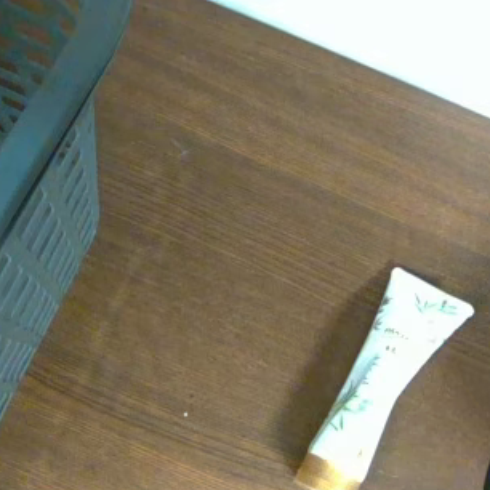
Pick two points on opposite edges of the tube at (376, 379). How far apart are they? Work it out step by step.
Real span ~ 20.7 cm
Endpoints: (307, 489), (434, 289)
Span in pixels = sqrt((434 - 307)**2 + (489 - 289)**2) = 237 px
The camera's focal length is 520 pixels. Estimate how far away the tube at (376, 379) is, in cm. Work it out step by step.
Depth = focal length * real span / span in pixels = 520 * 20.7 / 237 = 45.4 cm
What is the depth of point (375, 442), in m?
0.428
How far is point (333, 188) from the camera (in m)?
0.506
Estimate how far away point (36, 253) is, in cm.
30.7
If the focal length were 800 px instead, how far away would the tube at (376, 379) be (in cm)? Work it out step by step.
Depth = focal length * real span / span in pixels = 800 * 20.7 / 237 = 69.9 cm
